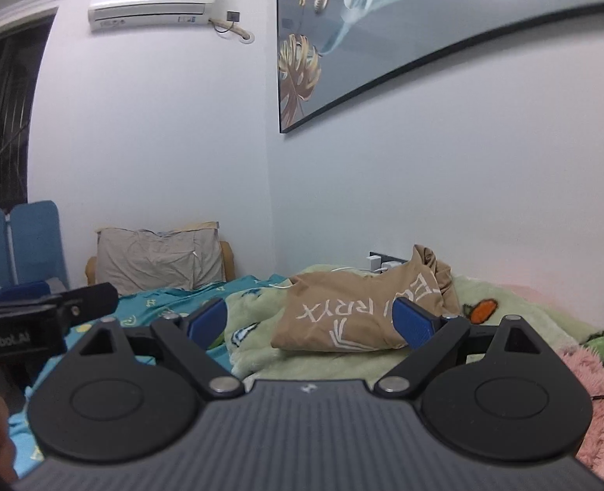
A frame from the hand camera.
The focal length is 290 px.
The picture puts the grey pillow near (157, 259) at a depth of 4.3 ft.
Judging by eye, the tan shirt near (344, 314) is 1.4 ft from the camera.
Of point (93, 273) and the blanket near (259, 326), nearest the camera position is the blanket near (259, 326).
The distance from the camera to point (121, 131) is 4.4 ft.
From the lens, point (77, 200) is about 4.2 ft away.
